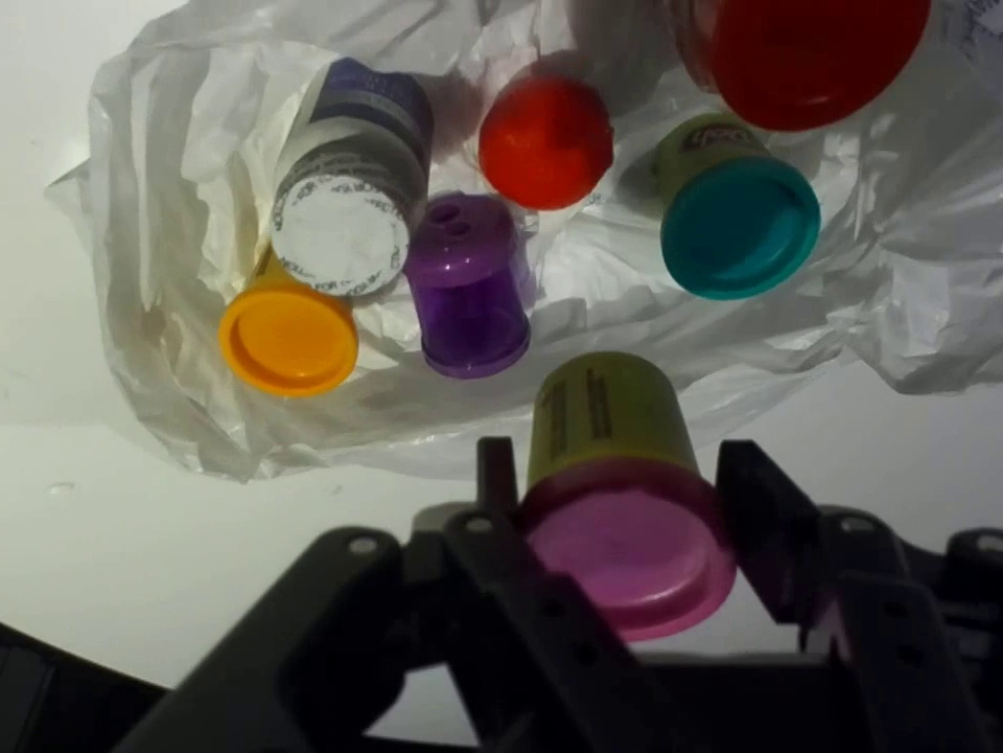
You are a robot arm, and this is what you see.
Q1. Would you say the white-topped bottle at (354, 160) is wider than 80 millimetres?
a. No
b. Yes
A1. a

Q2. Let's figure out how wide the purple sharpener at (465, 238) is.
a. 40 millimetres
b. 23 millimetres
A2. a

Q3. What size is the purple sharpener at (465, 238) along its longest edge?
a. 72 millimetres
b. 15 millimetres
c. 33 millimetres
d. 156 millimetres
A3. a

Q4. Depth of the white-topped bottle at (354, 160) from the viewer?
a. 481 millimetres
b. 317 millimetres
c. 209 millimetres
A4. c

